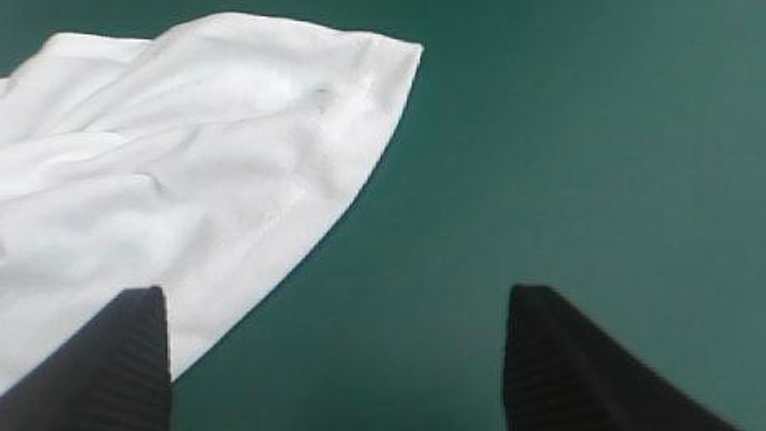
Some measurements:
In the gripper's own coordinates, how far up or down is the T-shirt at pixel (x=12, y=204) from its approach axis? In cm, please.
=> You'd move 4.1cm down.
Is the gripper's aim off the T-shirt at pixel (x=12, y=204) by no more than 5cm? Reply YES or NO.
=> NO
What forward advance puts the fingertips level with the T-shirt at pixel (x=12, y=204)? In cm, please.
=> 13.3cm from the fingertips.
